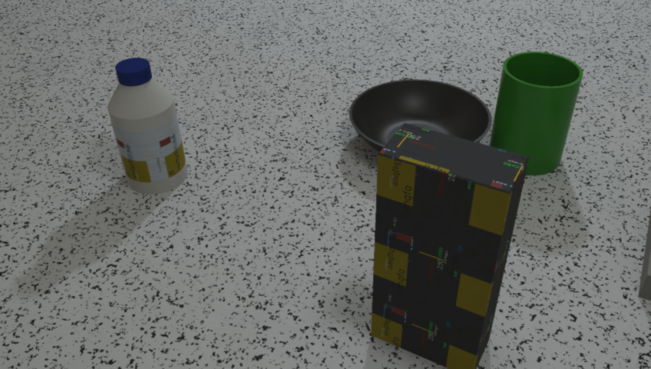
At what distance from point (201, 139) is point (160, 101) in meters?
0.121

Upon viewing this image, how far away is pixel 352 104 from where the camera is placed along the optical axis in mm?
669

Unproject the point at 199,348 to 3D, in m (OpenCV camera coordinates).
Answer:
(-0.093, 0.122, 0.467)

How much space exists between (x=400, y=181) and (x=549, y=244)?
23.6cm

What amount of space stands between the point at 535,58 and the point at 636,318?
10.59 inches

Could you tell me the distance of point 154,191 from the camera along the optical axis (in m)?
0.612

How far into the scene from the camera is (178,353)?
0.465 m

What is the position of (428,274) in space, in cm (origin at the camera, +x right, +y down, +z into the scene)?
(6.7, 5.8, 40.6)

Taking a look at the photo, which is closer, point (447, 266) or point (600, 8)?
point (447, 266)

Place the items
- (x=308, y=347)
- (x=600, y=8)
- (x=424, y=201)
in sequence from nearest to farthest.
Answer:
(x=424, y=201) → (x=308, y=347) → (x=600, y=8)

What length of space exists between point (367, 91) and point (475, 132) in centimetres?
12.6

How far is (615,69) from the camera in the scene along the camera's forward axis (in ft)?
2.608

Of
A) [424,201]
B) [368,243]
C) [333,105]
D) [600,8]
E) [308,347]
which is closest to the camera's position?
[424,201]

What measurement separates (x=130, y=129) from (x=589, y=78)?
552 mm

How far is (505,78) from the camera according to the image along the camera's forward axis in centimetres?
59.1

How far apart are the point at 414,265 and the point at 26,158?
46.2 centimetres

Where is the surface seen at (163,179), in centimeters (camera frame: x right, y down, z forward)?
(-15.6, -0.5, 60.7)

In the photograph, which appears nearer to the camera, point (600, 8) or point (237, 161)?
point (237, 161)

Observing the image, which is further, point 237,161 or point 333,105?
point 333,105

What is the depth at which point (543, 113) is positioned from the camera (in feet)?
1.906

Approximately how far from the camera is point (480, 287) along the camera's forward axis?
38.8 cm

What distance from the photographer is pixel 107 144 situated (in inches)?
26.94

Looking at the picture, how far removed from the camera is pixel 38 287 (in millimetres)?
520
